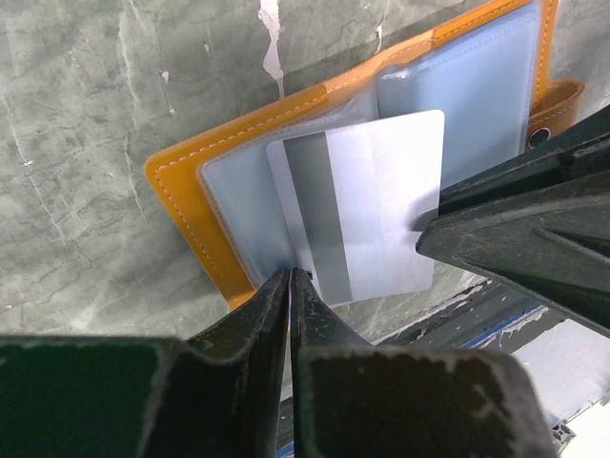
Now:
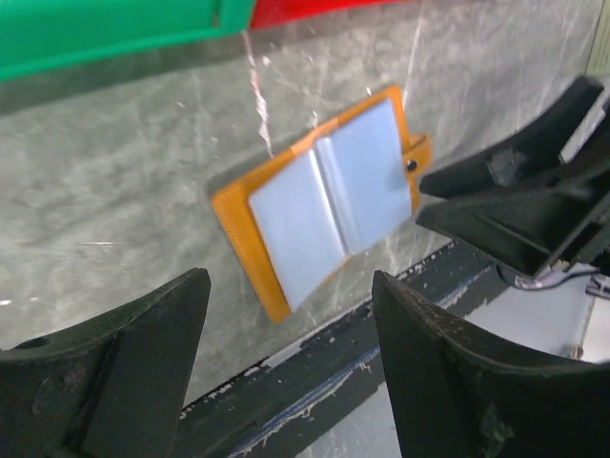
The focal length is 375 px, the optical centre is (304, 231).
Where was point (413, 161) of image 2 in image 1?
[542, 131]
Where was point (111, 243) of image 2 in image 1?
out of view
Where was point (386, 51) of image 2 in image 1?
out of view
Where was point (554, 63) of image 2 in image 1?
out of view
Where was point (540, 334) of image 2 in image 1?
out of view
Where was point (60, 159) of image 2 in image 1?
out of view
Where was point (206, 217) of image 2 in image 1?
[158, 217]
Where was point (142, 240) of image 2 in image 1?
[35, 258]
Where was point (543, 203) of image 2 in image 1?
out of view
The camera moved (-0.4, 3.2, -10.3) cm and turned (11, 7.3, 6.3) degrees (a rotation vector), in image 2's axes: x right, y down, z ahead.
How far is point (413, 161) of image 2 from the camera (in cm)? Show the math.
Match in image 1: (542, 131)
Lens distortion: small
Without the rotation = (542, 131) rotated by (-11, -7.3, -6.3) degrees = (466, 189)
Parallax in x = 466 − 413 = 53 px
Pixels from centre = 466 − 304 = 162 px
Depth = (focal length × move right − pixels from centre × move ahead) ÷ parallax = (375 × (-0.4) − 162 × (-10.3)) ÷ 53 = (-150 − (-1668.6)) ÷ 53 = 1518.6 ÷ 53 = 28.7 cm
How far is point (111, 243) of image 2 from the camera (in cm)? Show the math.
Match in image 1: out of view, so can't triangulate
Estimated depth ≈ 18.7 cm
